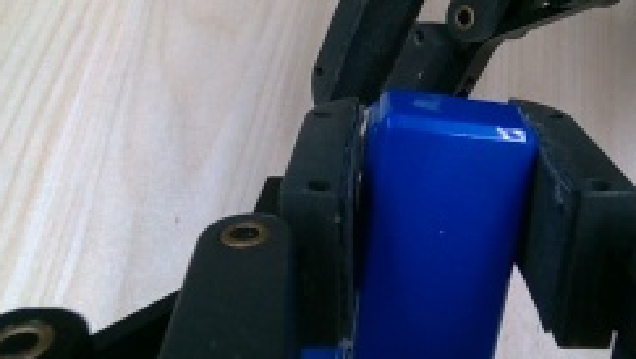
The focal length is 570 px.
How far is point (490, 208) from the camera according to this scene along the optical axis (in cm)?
7.8

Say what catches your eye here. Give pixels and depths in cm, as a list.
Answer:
- blue top cover (443, 229): 8.0 cm

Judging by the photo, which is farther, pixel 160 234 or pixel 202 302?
pixel 160 234

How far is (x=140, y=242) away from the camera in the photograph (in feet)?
0.634

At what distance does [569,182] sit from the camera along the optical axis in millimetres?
70

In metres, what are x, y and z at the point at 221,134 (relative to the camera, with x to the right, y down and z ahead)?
(-0.033, -0.016, 0.204)

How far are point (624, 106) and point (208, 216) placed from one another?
0.152 m

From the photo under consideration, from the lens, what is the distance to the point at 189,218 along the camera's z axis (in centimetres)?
19.4

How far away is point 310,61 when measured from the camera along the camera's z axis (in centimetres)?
21.1

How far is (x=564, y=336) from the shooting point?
7.6cm

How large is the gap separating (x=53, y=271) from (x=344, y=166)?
0.475 feet

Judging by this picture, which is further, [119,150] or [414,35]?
[119,150]

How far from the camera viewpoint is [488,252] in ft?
0.263

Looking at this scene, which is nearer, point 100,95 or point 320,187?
point 320,187

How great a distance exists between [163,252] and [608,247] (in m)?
0.150

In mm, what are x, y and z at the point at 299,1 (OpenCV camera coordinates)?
(-7, -69, 220)

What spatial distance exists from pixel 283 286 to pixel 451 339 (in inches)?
1.35

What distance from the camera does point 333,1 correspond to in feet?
0.720
